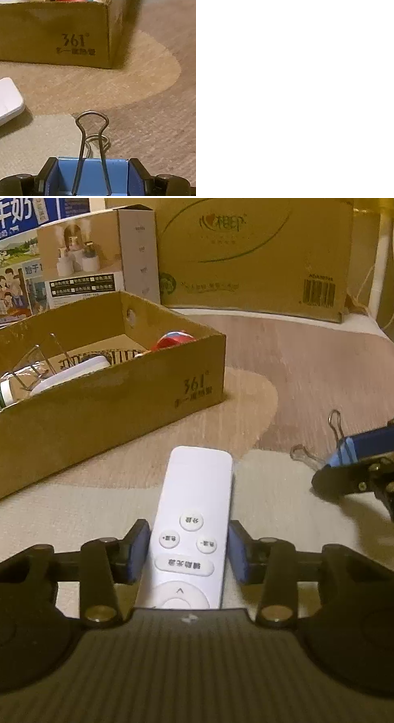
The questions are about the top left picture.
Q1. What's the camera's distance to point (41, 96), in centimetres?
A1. 23.1

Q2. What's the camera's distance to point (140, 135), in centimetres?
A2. 19.4

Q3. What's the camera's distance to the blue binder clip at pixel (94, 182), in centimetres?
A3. 13.8

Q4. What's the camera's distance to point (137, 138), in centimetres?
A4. 19.2

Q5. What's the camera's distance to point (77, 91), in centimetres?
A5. 23.3

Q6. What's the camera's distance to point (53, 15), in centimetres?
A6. 22.4

